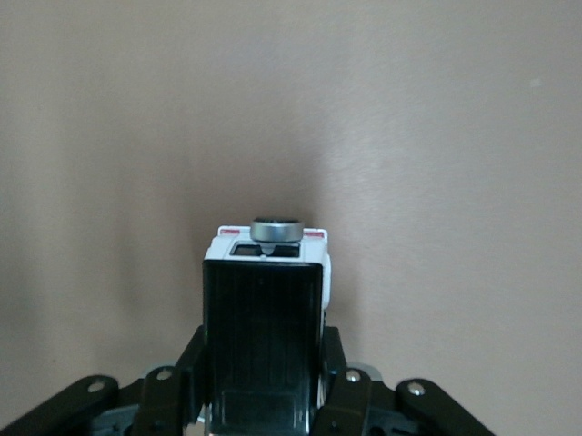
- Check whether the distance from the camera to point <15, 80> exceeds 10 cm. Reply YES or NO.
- YES
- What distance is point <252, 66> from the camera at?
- 17.4 cm
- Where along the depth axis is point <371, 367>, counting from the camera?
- 18.1 cm
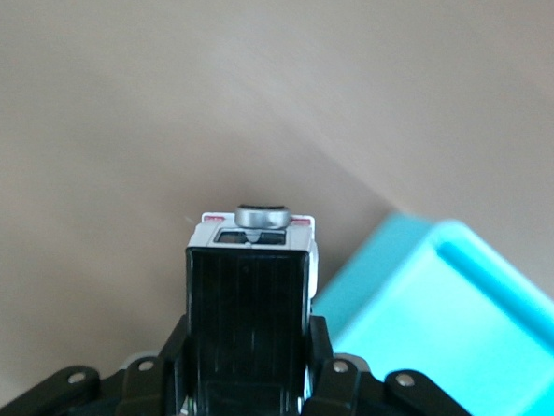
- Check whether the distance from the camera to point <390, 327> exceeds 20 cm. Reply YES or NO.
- YES
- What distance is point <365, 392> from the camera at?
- 11.0 cm
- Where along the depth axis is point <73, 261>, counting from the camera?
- 31.7 cm
